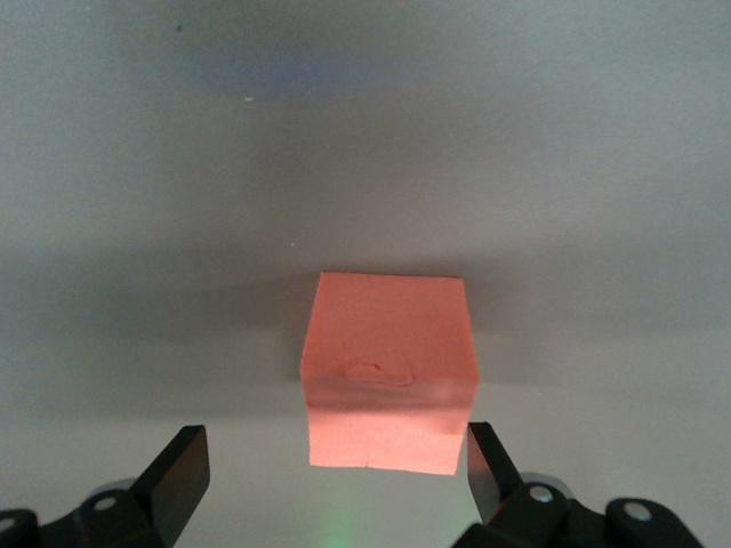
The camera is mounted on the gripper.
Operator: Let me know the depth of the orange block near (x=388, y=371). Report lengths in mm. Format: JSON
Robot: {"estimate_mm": 148}
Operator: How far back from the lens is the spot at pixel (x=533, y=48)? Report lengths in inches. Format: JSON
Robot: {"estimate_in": 5.5}
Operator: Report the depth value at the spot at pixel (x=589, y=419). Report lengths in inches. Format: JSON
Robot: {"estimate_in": 9.4}
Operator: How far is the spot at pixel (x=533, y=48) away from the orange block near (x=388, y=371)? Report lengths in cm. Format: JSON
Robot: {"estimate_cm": 11.4}
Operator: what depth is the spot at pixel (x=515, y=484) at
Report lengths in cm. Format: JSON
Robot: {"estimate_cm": 11.4}
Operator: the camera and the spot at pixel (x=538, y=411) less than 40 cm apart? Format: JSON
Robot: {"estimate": true}
